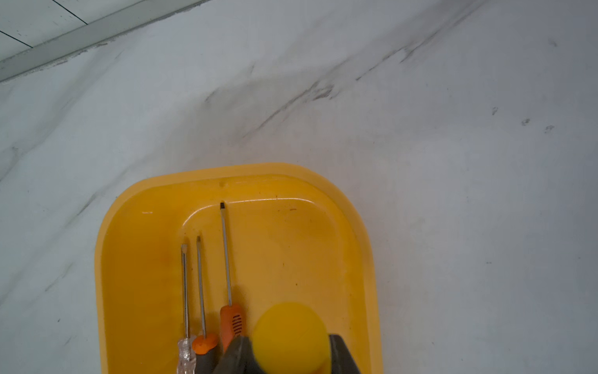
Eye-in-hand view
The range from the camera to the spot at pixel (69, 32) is 10 inches.
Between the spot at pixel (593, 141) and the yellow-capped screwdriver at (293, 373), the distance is 8 inches.
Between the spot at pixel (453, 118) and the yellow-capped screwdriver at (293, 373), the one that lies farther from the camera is the spot at pixel (453, 118).
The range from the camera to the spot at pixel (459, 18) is 7 inches.
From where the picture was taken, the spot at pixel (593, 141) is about 6 inches away.
